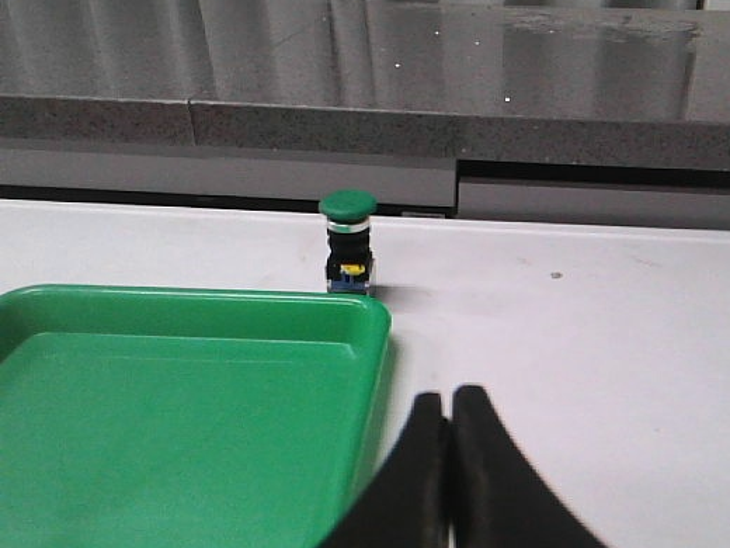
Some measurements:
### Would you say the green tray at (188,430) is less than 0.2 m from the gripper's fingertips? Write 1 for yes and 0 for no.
0

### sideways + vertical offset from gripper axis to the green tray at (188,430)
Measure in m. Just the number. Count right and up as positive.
[-0.141, -0.148]

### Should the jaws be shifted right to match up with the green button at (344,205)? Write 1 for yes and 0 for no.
0

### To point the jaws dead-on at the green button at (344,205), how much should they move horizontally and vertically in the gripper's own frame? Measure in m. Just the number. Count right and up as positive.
[-0.070, -0.057]

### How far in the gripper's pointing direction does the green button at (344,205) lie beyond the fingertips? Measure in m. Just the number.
0.331

